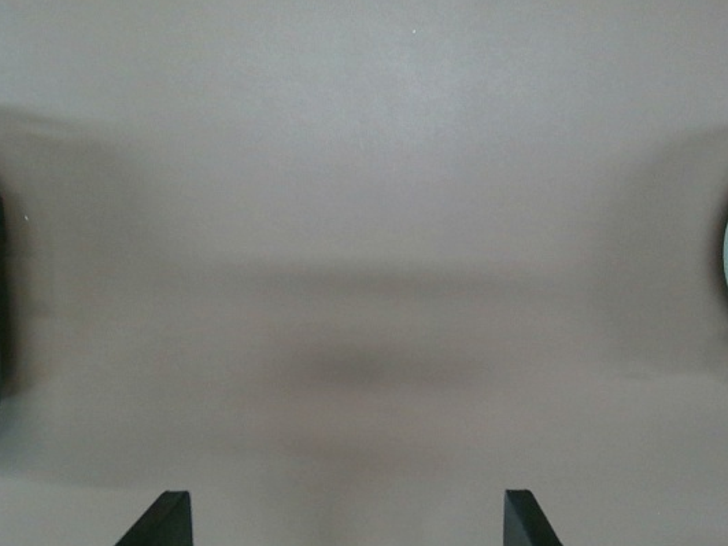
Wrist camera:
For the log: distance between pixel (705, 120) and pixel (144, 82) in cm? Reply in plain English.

From pixel (705, 120) to pixel (144, 82) it is 54 centimetres.

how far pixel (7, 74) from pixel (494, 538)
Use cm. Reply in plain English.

Measured point to point, pixel (7, 74) and pixel (494, 538) are 73 centimetres apart.

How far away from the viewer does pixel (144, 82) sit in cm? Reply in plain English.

Relative to the camera, pixel (144, 82) sits at a depth of 53 centimetres.

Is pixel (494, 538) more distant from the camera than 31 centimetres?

yes

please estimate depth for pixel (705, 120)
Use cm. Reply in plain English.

Seen from the camera, pixel (705, 120) lies at a depth of 50 centimetres.

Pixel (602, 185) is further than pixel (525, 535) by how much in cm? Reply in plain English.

Behind pixel (525, 535), at a greater camera distance, sits pixel (602, 185), by 40 centimetres.

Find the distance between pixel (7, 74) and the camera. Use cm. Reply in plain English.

Measured from the camera, pixel (7, 74) is 54 centimetres away.

